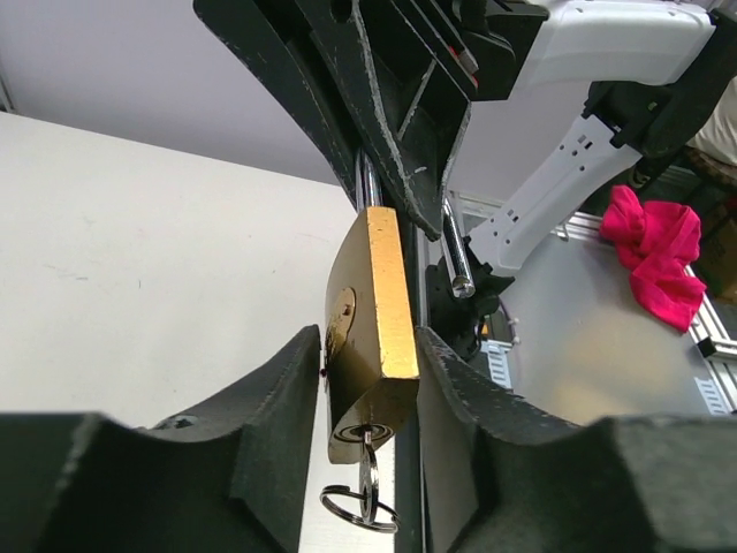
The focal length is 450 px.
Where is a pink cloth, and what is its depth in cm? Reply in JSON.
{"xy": [655, 254], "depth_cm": 80.8}
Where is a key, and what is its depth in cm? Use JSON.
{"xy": [367, 460], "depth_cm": 12.4}
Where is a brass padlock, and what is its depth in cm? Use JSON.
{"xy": [386, 296], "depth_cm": 10.8}
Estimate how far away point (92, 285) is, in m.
0.560
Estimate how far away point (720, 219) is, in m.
2.097
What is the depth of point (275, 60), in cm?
16.5
